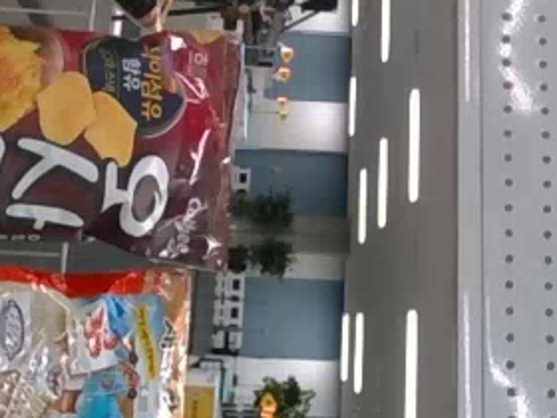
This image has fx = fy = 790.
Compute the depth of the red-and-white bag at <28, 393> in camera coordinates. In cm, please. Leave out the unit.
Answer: 41.0
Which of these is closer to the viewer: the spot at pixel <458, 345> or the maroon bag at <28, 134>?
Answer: maroon bag at <28, 134>
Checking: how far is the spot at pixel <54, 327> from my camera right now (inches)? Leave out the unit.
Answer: 16.5
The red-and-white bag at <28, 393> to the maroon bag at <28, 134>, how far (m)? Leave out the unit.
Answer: 0.132
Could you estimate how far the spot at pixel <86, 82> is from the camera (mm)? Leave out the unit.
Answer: 430
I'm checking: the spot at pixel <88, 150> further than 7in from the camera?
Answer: Yes
